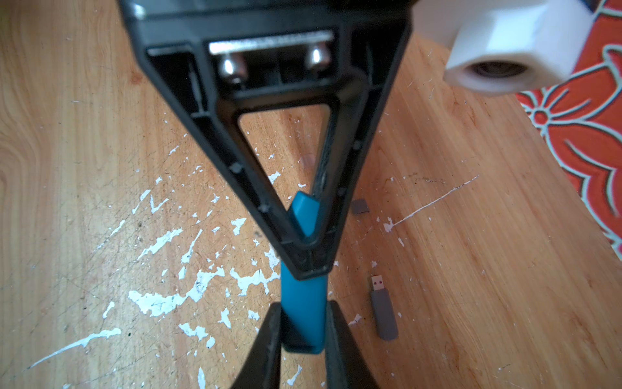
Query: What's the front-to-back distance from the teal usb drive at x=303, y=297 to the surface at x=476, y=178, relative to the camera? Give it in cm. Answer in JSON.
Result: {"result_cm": 21.7}
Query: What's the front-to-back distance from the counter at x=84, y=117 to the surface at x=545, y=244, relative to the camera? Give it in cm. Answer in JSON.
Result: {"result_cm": 9.5}
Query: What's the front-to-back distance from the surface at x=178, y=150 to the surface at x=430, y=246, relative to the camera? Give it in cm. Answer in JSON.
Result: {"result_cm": 3.5}
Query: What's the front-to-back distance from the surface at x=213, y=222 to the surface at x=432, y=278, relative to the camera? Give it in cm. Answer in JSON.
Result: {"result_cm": 3.7}
